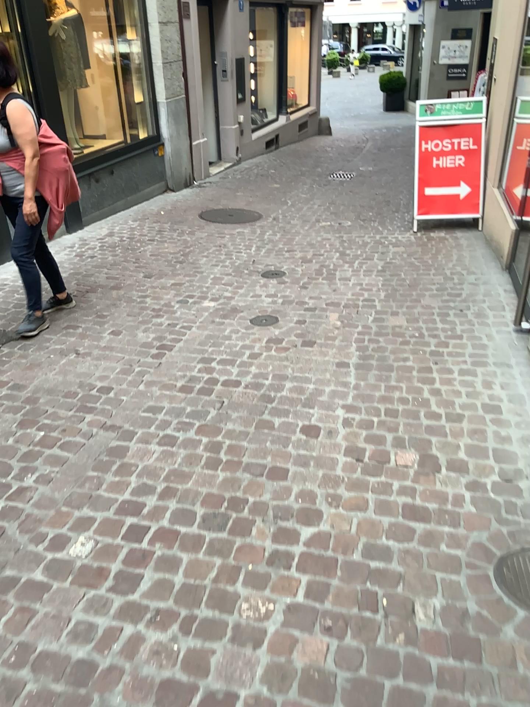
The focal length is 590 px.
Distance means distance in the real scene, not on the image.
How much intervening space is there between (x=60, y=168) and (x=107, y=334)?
40.1 inches

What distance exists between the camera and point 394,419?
8.85 feet

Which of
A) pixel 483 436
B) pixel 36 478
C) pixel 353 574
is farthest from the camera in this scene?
pixel 483 436

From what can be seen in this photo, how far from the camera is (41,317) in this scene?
12.6 feet

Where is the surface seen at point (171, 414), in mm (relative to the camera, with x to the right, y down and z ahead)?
(-442, 326, 2803)

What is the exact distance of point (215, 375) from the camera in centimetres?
314

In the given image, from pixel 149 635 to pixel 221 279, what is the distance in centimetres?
314

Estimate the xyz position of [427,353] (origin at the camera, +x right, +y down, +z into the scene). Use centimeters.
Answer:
(91, 4, 327)

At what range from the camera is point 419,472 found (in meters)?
2.35

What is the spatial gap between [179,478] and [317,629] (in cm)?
88

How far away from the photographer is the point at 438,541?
2.01 metres

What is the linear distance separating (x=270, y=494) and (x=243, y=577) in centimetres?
42

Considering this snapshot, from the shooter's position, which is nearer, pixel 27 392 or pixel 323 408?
pixel 323 408

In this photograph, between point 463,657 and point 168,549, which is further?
point 168,549

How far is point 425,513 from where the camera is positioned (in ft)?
7.00

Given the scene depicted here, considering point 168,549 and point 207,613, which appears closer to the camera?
point 207,613

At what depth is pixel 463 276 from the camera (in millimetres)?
4285

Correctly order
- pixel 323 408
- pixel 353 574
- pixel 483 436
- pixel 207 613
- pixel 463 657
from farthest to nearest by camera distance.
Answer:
pixel 323 408 > pixel 483 436 > pixel 353 574 > pixel 207 613 > pixel 463 657

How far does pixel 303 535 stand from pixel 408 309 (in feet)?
7.07

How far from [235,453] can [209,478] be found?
19 cm

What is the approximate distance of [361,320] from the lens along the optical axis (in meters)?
3.73

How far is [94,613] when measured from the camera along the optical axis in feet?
5.81

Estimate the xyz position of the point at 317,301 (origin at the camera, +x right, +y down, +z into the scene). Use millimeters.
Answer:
(371, -309, 4066)
